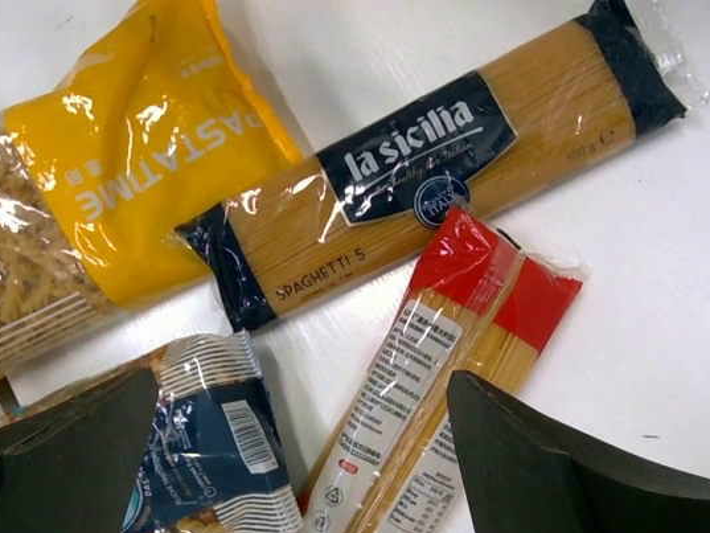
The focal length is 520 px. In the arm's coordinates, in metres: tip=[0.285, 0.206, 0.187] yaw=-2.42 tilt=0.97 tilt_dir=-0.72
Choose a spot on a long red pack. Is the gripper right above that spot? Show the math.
Long red pack: pixel (413, 438)
Spot straight below the gripper: (363, 369)
Offset right in the image ≈ 0.031 m
Offset up in the image ≈ -0.036 m
Image right, in the arm's axes = (cos(yaw), sin(yaw)) = (cos(-2.42), sin(-2.42)) = (-0.751, -0.661)
Image up, in the arm's axes = (-sin(yaw), cos(yaw)) = (0.661, -0.751)
Move = offset right × image right + offset up × image up = 0.031 × (-0.751, -0.661) + (-0.036) × (0.661, -0.751) = (-0.047, 0.007) m
New position = tip + move = (0.285, 0.206) + (-0.047, 0.007) = (0.238, 0.213) m
Distance to move = √((-0.047)² + 0.007²) = 0.048 m
Lined up (within 0.02 m)? 0.048 ≥ 0.02, so no
